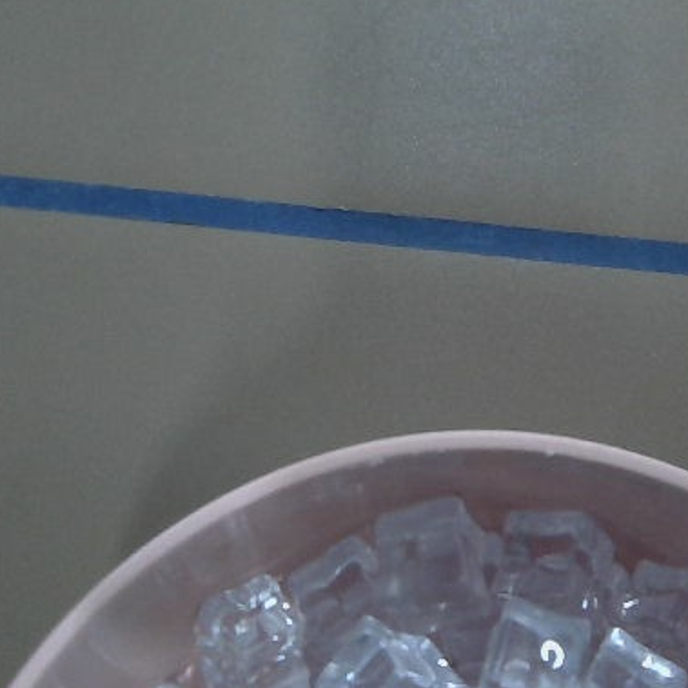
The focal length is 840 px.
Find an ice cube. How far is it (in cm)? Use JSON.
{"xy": [429, 545], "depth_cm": 20.0}
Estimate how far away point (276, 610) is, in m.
0.20
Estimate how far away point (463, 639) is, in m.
0.20
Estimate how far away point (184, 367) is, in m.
0.25
